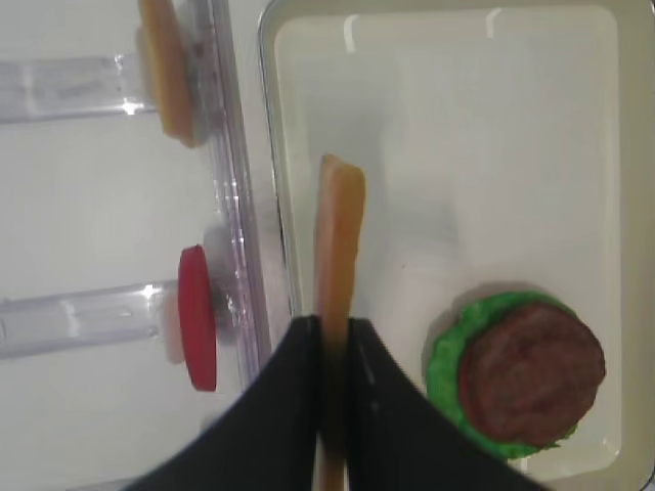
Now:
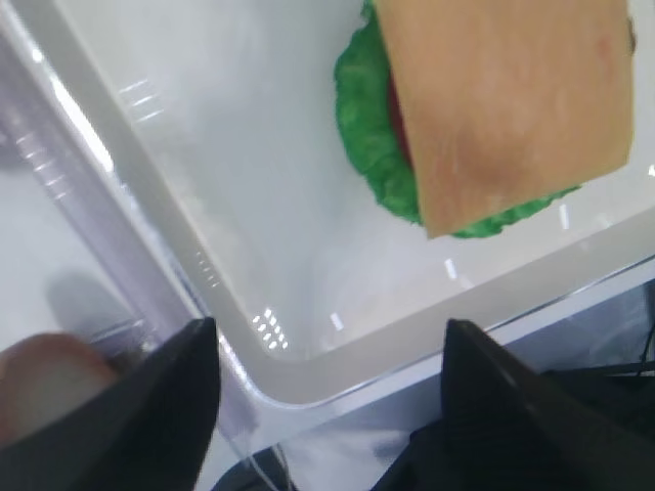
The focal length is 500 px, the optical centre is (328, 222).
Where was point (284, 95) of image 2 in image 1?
[391, 342]
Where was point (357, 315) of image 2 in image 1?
out of view
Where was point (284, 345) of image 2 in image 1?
out of view
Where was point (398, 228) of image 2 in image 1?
hidden
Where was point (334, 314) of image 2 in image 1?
out of view
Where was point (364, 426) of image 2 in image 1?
out of view
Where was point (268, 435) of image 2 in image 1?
out of view
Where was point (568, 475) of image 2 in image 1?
on the gripper
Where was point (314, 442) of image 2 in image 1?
out of view
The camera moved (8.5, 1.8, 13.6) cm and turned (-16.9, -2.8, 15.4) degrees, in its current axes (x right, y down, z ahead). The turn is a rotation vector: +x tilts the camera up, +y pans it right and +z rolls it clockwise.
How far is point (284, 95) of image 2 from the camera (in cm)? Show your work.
In image 1: (391, 342)
Lens distortion: small
Without the rotation = (391, 342) rotated by (16.9, 2.8, -15.4) degrees = (424, 170)
Disparity in x = 424 − 284 = 140 px
Pixels from centre = 424 − 328 = 96 px
Depth = (focal length × move right − pixels from centre × move ahead) / disparity = (500 × 8.5 − 96 × 13.6) / 140 = (4250 − 1305.6) / 140 = 2944.4 / 140 = 21.0 cm
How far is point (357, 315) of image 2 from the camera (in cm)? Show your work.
In image 1: out of view, so can't triangulate
Depth ≈ 25.5 cm
